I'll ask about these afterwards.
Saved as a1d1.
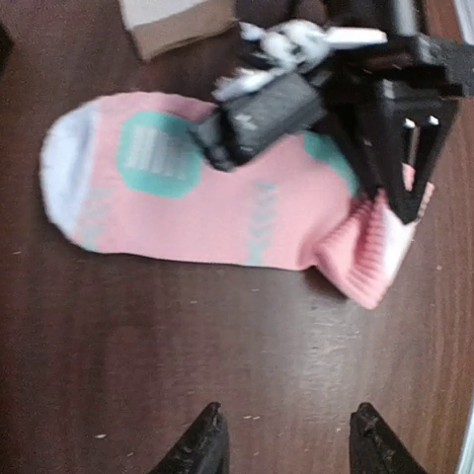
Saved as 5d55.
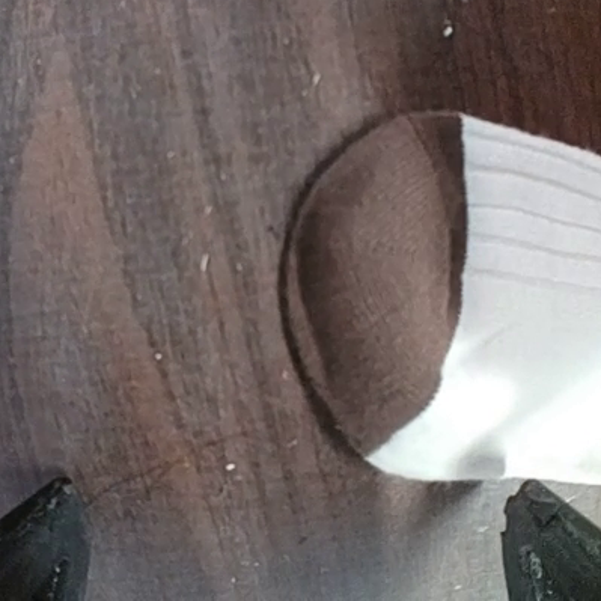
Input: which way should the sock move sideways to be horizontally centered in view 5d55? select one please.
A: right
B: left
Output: B
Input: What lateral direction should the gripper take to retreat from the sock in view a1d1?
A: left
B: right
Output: B
